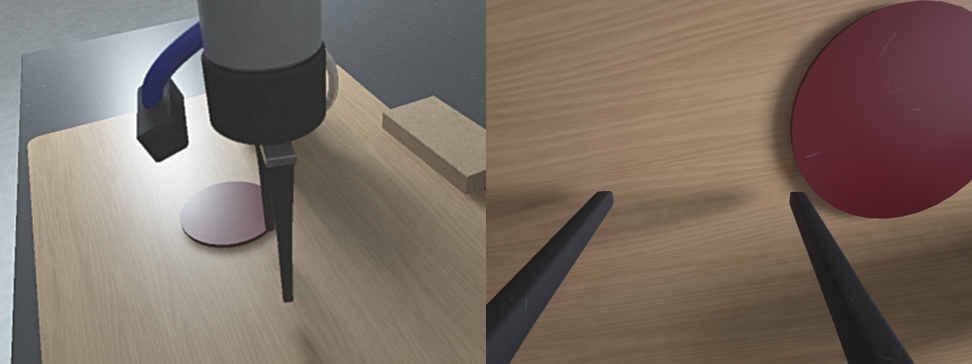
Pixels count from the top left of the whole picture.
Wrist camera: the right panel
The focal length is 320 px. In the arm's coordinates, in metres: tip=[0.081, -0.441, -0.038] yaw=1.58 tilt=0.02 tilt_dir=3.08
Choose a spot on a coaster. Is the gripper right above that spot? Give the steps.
Coaster: pixel (888, 111)
Going straight down, the gripper lands at: (703, 188)
Error right in the image ≈ 0.074 m
Error up in the image ≈ 0.034 m
Image right, in the arm's axes = (cos(yaw), sin(yaw)) = (cos(1.58), sin(1.58)) = (-0.009, 1.000)
Image up, in the arm's axes = (-sin(yaw), cos(yaw)) = (-1.000, -0.009)
Move = error right × image right + error up × image up = 0.074 × (-0.009, 1.000) + 0.034 × (-1.000, -0.009) = (-0.035, 0.074) m
New position = tip + move = (0.081, -0.441) + (-0.035, 0.074) = (0.046, -0.367) m
Length of the move = √((-0.035)² + 0.074²) = 0.082 m
Lined up (within 0.02 m)? 0.082 ≥ 0.02, so no
